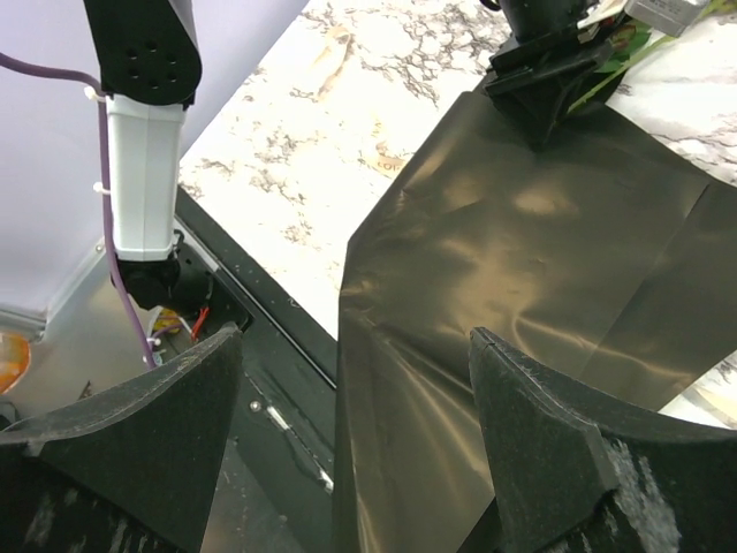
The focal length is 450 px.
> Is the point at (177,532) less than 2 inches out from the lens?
No.
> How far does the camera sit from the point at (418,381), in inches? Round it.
Approximately 16 inches.
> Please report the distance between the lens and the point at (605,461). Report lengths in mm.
Approximately 61 millimeters.
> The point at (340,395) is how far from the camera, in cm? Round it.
Approximately 44 centimeters.
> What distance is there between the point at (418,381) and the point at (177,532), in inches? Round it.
Approximately 13 inches.
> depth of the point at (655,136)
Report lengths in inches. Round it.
Approximately 16 inches.
